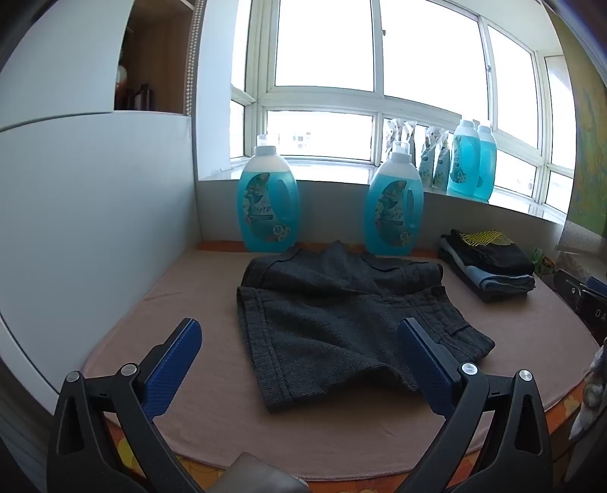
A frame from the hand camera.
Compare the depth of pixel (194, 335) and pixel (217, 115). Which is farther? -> Pixel (217, 115)
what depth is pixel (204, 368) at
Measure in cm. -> 27.5 cm
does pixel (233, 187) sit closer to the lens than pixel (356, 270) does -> No
